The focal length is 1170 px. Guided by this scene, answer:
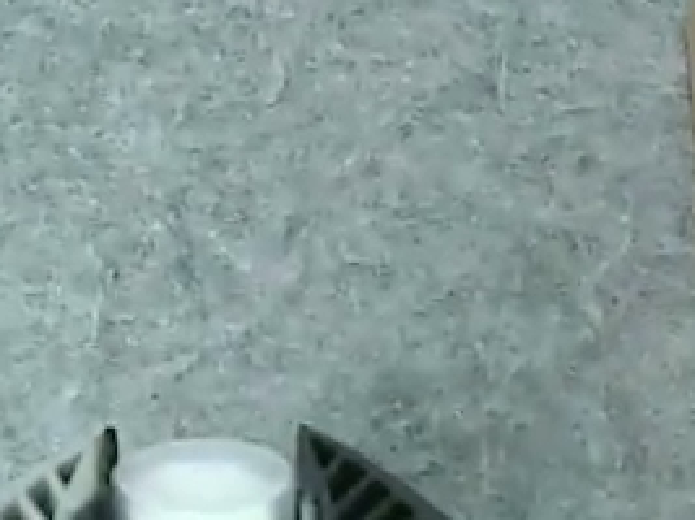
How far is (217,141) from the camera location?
30.3cm

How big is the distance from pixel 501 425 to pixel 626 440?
28mm

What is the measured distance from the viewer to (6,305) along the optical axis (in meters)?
0.270

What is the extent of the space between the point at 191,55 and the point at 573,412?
5.42 inches

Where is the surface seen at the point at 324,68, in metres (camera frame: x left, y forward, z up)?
(0.006, 0.321, 0.052)

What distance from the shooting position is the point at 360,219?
29.6 cm

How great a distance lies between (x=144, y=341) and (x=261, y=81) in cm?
8.4

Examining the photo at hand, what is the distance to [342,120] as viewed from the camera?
31.2 cm

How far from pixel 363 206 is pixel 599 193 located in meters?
0.061

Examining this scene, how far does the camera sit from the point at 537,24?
334mm

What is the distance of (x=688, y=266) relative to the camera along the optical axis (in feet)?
0.980

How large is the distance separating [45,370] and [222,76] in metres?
0.097

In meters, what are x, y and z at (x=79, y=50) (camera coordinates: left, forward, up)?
(0.071, 0.313, 0.056)

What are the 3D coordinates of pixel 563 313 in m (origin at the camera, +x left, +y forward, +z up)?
(-0.052, 0.286, -0.013)

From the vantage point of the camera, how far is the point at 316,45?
324mm

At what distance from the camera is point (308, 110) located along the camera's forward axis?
1.026ft

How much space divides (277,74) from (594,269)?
99 millimetres

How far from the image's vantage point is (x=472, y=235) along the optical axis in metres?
0.296
